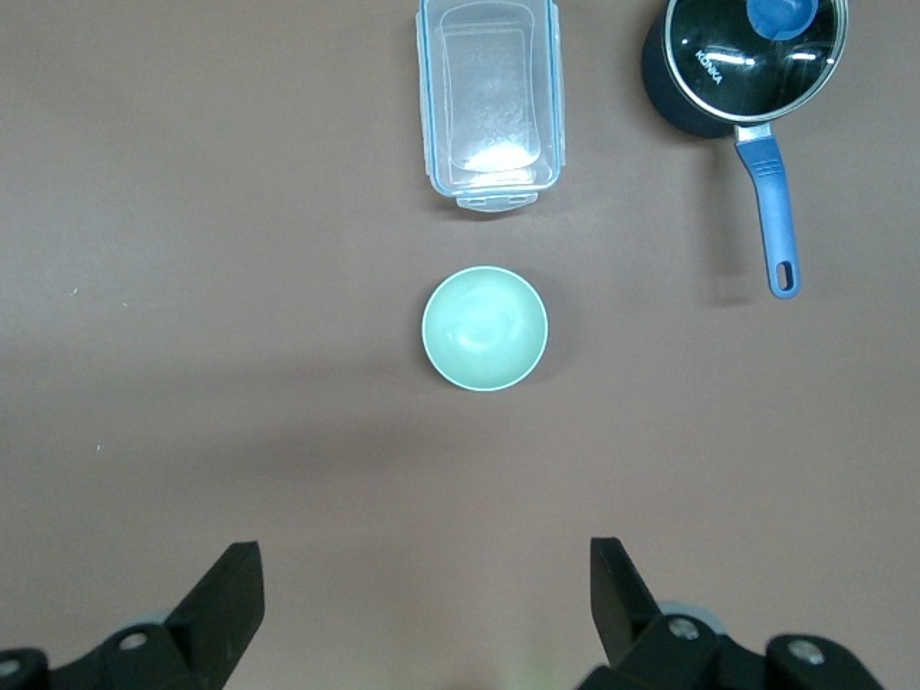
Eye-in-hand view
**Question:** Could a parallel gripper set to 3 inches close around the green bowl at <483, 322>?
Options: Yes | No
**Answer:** No

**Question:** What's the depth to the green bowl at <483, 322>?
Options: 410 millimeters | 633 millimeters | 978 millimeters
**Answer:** 633 millimeters

